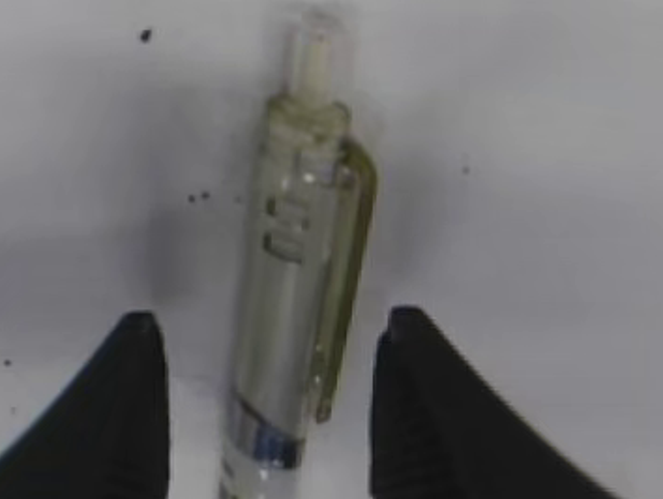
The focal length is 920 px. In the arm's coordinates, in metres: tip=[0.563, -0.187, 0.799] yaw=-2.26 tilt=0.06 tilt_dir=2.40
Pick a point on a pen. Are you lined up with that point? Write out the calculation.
Pen: pixel (294, 239)
Spot straight below the gripper: (265, 327)
Gap right in the image ≈ 0.004 m
Gap up in the image ≈ 0.014 m
Image right, in the arm's axes = (cos(yaw), sin(yaw)) = (cos(-2.26), sin(-2.26)) = (-0.636, -0.772)
Image up, in the arm's axes = (-sin(yaw), cos(yaw)) = (0.772, -0.636)
Move = gap right · image right + gap up · image up = 0.004 · (-0.636, -0.772) + 0.014 · (0.772, -0.636) = (0.008, -0.012) m
Goal = tip + move = (0.563, -0.187) + (0.008, -0.012) = (0.571, -0.199) m
Distance to move = √(0.008² + (-0.012)²) = 0.014 m
Lined up (within 0.02 m)? 0.014 < 0.02, so yes
